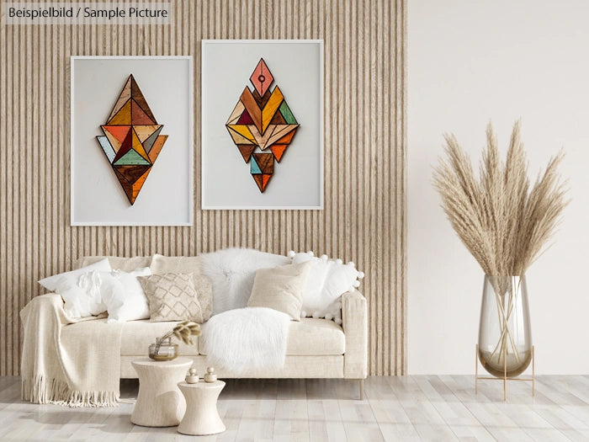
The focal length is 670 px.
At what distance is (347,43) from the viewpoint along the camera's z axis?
4.91m

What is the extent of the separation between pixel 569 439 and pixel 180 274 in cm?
254

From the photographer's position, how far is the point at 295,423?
3594 millimetres

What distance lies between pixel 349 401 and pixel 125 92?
2.69 m

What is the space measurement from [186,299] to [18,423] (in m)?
1.22

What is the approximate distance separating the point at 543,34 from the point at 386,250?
1957mm

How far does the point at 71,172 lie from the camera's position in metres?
4.89

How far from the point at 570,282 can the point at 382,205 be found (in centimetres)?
148

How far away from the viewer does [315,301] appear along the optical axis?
14.6ft

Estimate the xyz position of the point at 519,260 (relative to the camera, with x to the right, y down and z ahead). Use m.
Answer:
(1.46, 0.26, 4.38)

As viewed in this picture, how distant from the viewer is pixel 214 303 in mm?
4574

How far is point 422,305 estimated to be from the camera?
4.93 m

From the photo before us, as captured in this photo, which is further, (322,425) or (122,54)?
(122,54)

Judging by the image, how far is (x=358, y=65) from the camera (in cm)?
492

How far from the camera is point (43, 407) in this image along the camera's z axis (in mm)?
3943

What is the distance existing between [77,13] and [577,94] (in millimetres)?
3696

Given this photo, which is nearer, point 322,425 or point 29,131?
point 322,425

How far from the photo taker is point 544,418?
146 inches

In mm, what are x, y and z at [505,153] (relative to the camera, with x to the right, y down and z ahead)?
(1528, -488, 4887)

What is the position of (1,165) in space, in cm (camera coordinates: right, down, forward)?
(-214, -41, 492)

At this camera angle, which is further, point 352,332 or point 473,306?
point 473,306
